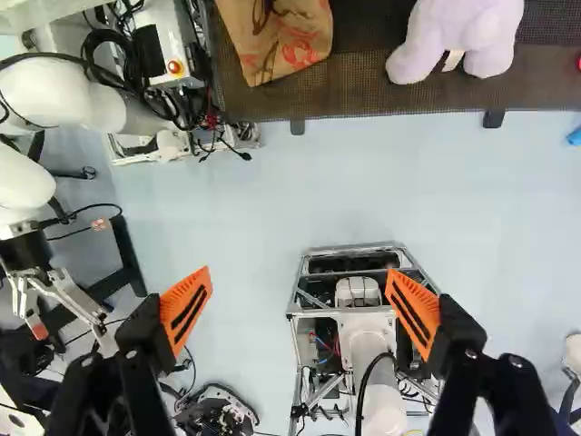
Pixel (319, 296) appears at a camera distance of 88.9 centimeters.
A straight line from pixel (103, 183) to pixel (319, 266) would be 145.6 centimeters long.
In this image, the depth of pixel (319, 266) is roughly 110.0 centimeters.
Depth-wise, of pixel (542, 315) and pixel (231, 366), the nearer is pixel (542, 315).
